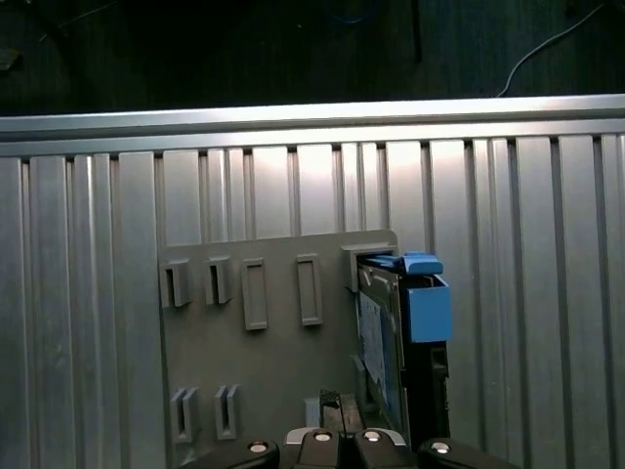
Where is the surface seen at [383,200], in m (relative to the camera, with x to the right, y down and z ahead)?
(0.063, -0.034, 0.347)

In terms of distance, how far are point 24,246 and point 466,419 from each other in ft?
1.38

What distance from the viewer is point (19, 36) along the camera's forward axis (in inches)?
46.98

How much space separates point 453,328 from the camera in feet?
1.13

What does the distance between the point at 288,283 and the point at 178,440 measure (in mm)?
155

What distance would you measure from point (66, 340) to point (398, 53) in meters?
1.21

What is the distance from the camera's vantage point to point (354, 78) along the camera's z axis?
1203 mm

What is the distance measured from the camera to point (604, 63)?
1227 millimetres

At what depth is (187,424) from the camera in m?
0.31

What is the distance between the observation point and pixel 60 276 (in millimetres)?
338

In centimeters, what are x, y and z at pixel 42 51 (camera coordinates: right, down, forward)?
(-84.5, -58.7, 119.3)

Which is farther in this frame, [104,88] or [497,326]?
[104,88]

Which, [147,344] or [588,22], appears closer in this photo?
[147,344]

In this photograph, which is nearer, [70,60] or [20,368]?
[20,368]

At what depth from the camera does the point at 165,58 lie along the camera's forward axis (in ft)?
3.92

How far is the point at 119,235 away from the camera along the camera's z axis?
340 mm

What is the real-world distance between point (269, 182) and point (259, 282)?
89mm

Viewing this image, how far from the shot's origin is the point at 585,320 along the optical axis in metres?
0.35

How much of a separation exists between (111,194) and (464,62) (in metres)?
1.21

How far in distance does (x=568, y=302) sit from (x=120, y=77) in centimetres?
131.1

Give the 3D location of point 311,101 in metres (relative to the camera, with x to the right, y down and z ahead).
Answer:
(-0.006, -0.429, 1.199)
